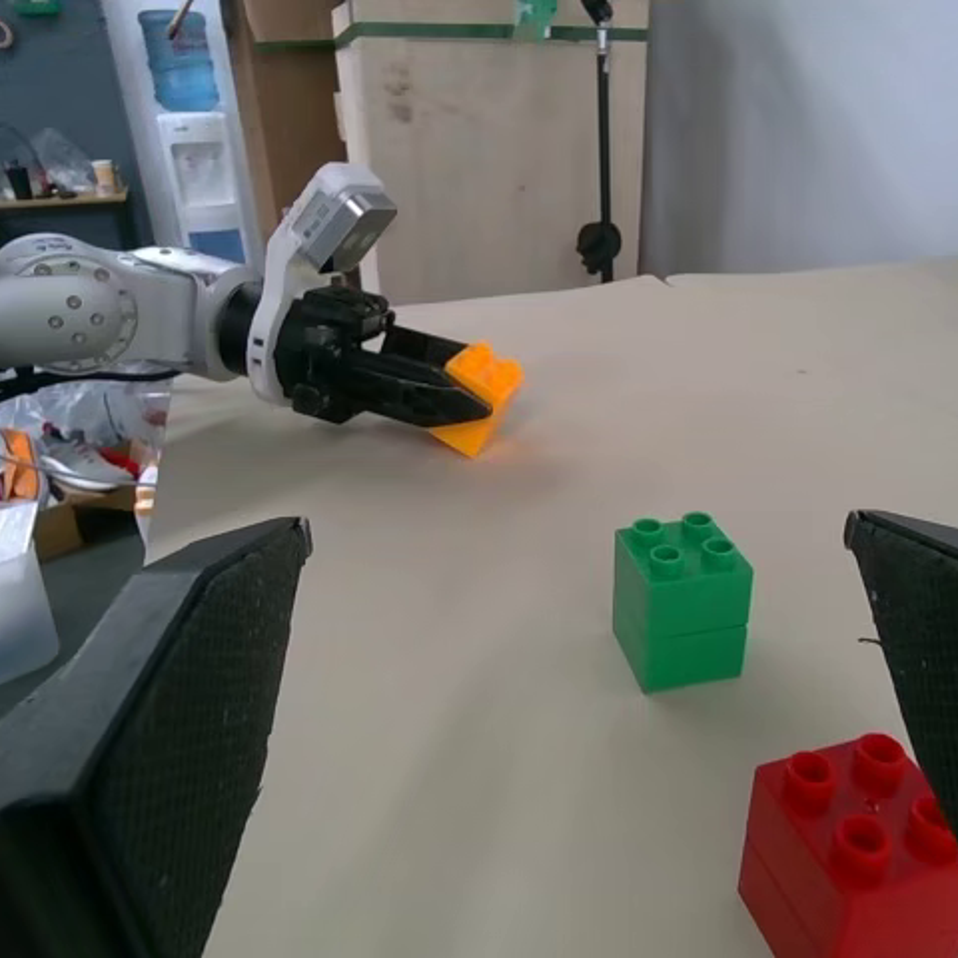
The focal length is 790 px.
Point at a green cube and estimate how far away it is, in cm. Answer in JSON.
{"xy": [683, 579], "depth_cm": 21.8}
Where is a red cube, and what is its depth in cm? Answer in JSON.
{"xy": [857, 873], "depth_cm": 13.3}
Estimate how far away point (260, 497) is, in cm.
34.5
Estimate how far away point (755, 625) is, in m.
0.258
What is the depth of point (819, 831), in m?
0.143
